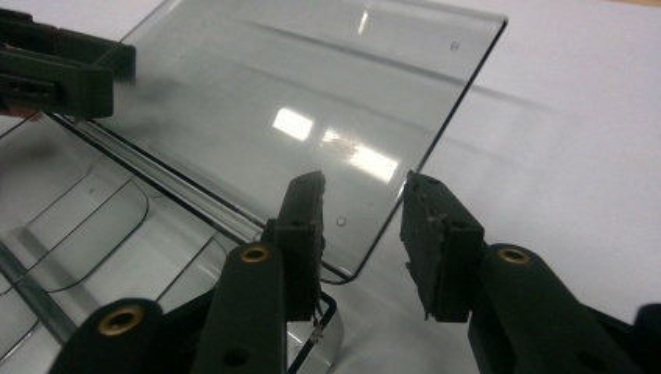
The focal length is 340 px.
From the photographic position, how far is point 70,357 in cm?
4.9

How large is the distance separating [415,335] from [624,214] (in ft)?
0.343

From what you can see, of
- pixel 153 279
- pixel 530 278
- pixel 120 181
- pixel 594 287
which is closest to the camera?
pixel 530 278

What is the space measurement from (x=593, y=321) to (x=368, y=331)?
90mm

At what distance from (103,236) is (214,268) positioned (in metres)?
0.068

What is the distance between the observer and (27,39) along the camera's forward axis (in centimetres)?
17.9

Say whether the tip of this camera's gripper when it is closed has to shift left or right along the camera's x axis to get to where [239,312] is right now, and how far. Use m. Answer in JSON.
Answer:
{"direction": "left", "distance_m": 0.024}

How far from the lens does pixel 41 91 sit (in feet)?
0.470

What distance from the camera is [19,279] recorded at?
0.164m

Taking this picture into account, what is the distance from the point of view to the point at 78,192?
0.195 metres

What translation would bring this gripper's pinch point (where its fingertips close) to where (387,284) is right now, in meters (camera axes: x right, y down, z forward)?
(0.015, 0.034, 0.028)

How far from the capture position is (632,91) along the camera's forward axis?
180 millimetres

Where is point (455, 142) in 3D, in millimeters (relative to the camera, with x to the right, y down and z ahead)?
(66, -23, 178)

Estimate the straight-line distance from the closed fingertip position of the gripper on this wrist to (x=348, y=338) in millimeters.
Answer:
56

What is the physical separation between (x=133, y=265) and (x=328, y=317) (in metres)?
0.126

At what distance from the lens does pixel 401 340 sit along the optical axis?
128 millimetres

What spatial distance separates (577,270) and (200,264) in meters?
0.160

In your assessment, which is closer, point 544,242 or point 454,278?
point 454,278

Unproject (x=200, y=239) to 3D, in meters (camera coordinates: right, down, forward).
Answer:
(-0.063, 0.026, 0.164)

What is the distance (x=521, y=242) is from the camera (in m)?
0.143

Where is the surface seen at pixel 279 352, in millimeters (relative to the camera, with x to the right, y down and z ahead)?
(-7, 24, 48)

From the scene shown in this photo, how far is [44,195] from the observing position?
19.9 centimetres

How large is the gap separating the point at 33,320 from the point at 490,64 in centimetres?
27.4

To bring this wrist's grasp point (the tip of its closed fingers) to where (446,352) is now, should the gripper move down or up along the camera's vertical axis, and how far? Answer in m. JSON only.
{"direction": "down", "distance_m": 0.054}

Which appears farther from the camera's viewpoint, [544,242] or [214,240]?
[214,240]

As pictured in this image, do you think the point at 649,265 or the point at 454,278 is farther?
the point at 649,265

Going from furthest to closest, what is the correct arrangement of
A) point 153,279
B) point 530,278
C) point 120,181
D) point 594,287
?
point 120,181, point 153,279, point 594,287, point 530,278
